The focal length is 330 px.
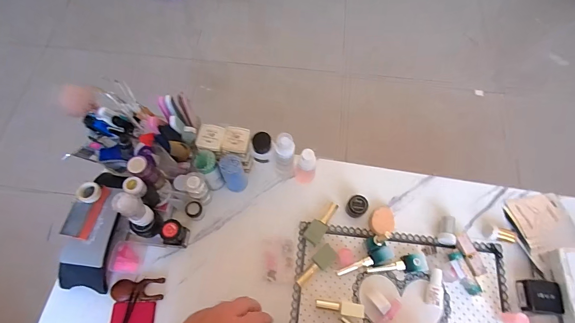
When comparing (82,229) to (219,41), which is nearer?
(82,229)

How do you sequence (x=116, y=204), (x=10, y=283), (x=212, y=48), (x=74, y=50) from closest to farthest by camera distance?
(x=116, y=204)
(x=10, y=283)
(x=74, y=50)
(x=212, y=48)

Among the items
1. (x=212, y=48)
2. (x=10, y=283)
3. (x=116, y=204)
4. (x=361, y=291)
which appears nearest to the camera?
(x=116, y=204)

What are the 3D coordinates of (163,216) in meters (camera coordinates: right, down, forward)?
(-0.234, 0.104, 0.618)

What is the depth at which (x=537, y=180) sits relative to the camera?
1.50 metres

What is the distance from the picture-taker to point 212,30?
2049 millimetres

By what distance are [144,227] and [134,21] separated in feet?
5.47

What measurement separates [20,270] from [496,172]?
2.26 metres

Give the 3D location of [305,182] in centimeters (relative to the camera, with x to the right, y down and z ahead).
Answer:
(3.6, 4.3, 65.7)

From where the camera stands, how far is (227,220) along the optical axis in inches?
25.24

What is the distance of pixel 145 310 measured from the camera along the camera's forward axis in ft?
1.87

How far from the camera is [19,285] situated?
147.2cm

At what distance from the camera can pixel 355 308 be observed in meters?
0.55

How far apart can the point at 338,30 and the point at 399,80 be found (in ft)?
1.43

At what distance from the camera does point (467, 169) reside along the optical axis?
1.60m

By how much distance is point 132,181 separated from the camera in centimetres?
53.2

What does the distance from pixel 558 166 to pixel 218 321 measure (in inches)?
69.82

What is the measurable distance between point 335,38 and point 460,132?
2.657 ft

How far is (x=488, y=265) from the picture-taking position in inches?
24.07

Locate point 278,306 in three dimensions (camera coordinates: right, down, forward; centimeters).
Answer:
(-1.5, 25.5, 57.6)

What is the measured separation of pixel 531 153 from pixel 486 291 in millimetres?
1248

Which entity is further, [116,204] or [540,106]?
[540,106]

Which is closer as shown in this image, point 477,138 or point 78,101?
point 78,101
